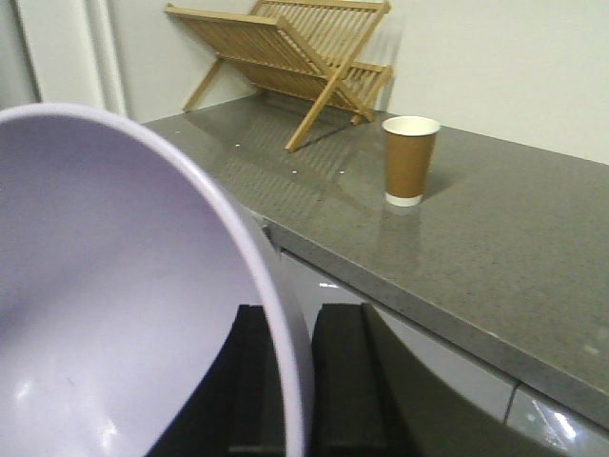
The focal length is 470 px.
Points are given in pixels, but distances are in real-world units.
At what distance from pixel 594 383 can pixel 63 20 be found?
3.705 feet

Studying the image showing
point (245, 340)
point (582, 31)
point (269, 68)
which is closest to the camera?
point (245, 340)

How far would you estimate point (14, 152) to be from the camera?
125 millimetres

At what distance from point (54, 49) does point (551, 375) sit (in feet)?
3.58

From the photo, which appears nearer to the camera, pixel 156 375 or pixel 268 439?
pixel 268 439

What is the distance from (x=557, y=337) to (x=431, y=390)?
0.52 metres

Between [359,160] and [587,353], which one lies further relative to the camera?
[359,160]

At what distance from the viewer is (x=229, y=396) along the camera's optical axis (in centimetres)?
8.2

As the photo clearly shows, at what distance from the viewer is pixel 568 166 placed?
0.92 m

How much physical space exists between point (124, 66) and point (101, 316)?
3.657 feet

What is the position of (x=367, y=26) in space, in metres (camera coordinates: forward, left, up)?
(1.151, -0.153, 0.446)

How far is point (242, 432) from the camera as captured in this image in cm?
7.3

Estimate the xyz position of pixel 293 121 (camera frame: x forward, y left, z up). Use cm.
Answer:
(120.7, 2.8, 22.9)

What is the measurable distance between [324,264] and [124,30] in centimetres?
78.6

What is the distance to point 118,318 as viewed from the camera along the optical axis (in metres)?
0.16

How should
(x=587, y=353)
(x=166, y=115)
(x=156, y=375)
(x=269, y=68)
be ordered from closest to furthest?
(x=156, y=375)
(x=587, y=353)
(x=269, y=68)
(x=166, y=115)

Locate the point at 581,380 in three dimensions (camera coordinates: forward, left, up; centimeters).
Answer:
(47.3, -27.5, -16.8)

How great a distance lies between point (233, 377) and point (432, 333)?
0.57 metres

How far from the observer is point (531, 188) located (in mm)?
838

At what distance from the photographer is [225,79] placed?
1.36 meters

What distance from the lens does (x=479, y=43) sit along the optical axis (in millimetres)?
1039

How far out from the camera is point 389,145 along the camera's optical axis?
74.3 centimetres

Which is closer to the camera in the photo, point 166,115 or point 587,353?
point 587,353
